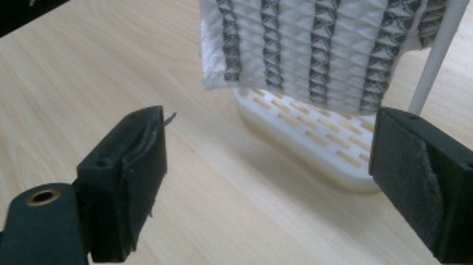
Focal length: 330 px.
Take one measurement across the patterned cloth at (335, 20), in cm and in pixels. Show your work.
Real size ≈ 14.7 cm
Edges: (202, 20), (440, 20)
Size in the image = 440 - 202 = 238 px
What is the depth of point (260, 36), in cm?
22.2
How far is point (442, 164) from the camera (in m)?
0.07
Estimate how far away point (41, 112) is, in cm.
36.8
